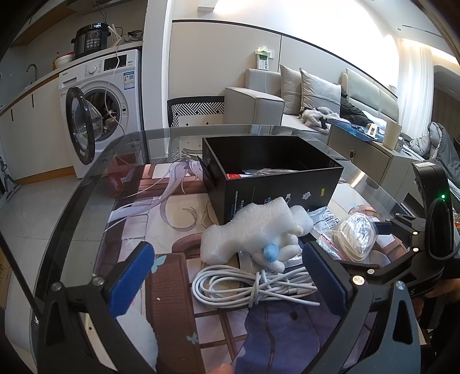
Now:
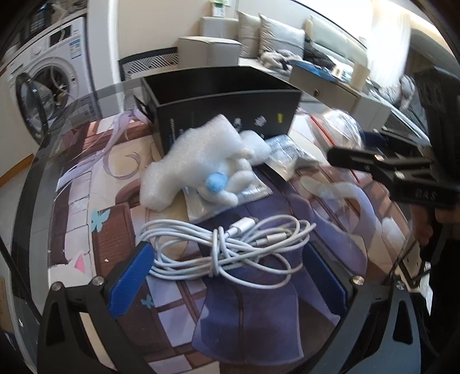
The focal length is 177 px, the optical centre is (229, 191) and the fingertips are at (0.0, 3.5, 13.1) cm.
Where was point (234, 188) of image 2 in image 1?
[284, 258]
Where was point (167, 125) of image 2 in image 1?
[232, 196]
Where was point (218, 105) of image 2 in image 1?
[275, 182]
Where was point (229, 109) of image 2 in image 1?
[283, 185]
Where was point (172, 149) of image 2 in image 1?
[235, 218]
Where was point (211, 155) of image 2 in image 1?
[270, 231]
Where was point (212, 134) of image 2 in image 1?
[274, 215]
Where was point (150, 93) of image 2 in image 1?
[215, 159]
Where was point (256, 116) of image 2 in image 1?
[304, 192]
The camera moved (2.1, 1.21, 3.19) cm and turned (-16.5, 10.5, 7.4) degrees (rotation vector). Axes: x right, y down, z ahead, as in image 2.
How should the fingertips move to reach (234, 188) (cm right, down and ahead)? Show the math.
Same point in image 1: (284, 258)
Lens distortion: too large to triangulate
Estimated depth ≈ 13.5 cm
Right of the camera = (x − centre x) × depth ÷ focal length = (234 − 229) × 13.5 ÷ 177 = 0.4 cm
Down from the camera = (y − centre y) × depth ÷ focal length = (188 − 191) × 13.5 ÷ 177 = -0.2 cm
Offset = (right, down, depth) − fingertips = (0.4, -0.2, 13.5) − (0.0, 3.5, 13.1) = (0.4, -3.7, 0.4) cm
If I closed now, would that point be between the fingertips? no
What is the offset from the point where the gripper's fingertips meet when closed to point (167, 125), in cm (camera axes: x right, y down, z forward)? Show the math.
Same point in image 1: (232, 196)
Lens distortion: too large to triangulate
Estimated depth ≈ 13.7 cm
Right of the camera ≈ -5.2 cm
Down from the camera ≈ -5.6 cm
Offset = (right, down, depth) − fingertips = (-5.2, -5.6, 13.7) − (0.0, 3.5, 13.1) = (-5.2, -9.1, 0.6) cm
If I closed now, would that point be between the fingertips? no
